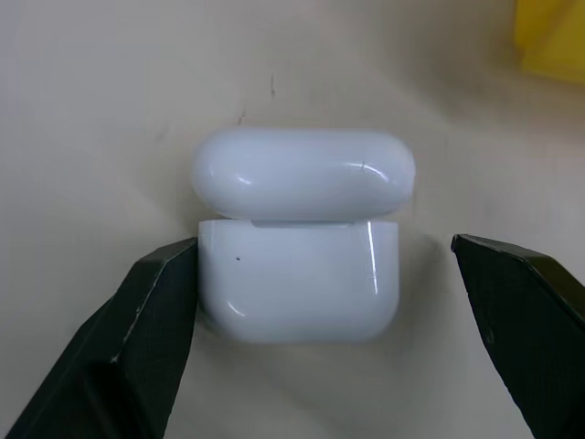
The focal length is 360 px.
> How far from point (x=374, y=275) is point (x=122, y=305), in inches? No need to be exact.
2 inches.
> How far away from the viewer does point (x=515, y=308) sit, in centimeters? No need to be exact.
7 centimeters.
